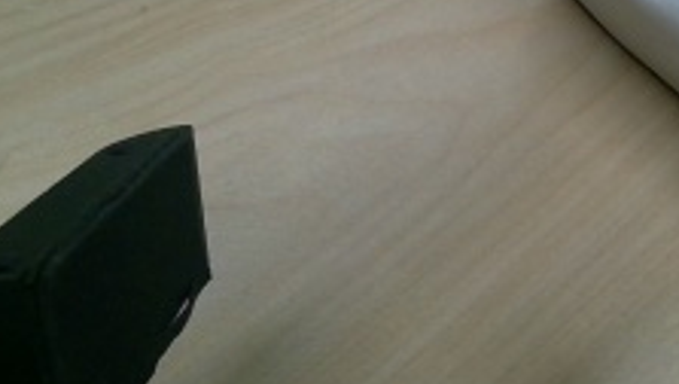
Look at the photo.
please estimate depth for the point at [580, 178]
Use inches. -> 5.4in
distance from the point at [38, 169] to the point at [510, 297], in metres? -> 0.092m
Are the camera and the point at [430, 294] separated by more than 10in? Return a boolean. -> false
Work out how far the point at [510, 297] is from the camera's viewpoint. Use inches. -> 4.9in
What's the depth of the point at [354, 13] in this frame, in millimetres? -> 154mm
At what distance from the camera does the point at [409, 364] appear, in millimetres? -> 120mm
